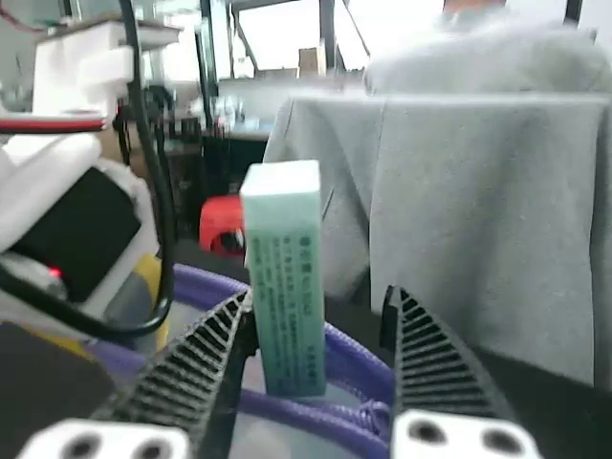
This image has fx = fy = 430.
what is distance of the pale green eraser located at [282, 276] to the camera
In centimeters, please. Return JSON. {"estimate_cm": 11.3}
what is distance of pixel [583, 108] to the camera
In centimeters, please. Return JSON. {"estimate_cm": 43.6}
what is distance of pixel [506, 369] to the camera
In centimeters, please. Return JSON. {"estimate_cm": 38.0}
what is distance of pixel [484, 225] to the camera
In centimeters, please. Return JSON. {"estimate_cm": 51.3}
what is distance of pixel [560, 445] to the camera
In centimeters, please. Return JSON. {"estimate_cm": 30.7}
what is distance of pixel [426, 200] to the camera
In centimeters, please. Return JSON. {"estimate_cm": 53.0}
